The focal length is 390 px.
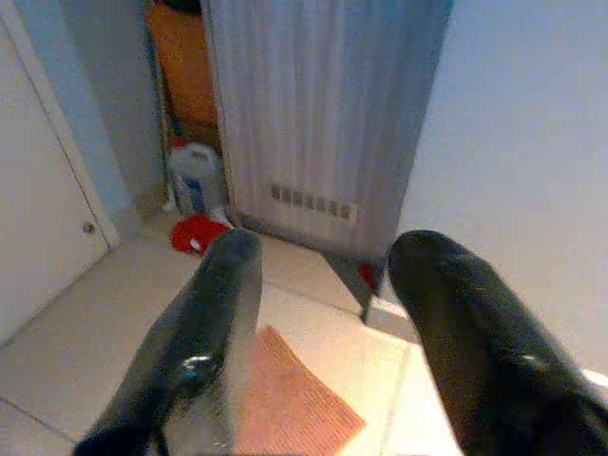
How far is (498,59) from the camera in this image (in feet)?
1.74

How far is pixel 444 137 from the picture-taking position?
2.054ft

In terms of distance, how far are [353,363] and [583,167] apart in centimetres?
60.5

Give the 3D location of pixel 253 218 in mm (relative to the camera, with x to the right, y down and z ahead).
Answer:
(-154, -18, 1156)

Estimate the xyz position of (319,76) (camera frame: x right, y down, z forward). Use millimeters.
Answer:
(31, -311, 812)

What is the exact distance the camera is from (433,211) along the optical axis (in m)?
0.72

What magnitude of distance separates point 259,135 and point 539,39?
62.0 centimetres

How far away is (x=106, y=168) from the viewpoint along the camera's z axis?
3.540ft

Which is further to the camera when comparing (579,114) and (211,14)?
(211,14)

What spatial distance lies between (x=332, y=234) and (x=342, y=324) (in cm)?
24.3

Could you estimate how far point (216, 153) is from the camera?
1129 mm

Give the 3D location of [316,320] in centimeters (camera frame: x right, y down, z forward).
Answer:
(3.1, 24.5, 97.8)

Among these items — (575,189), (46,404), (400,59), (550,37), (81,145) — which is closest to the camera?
(550,37)

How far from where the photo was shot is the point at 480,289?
0.231 ft

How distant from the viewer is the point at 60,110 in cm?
92.0

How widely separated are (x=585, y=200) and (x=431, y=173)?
23.3 centimetres

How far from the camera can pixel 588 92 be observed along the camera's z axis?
0.51 meters

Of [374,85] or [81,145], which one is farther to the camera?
[81,145]

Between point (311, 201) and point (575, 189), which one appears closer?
point (575, 189)

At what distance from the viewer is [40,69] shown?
0.86 m

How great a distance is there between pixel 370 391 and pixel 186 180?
0.77 meters

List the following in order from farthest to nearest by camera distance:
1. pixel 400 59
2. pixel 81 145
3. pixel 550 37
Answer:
pixel 81 145, pixel 400 59, pixel 550 37

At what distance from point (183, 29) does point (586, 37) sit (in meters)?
0.85
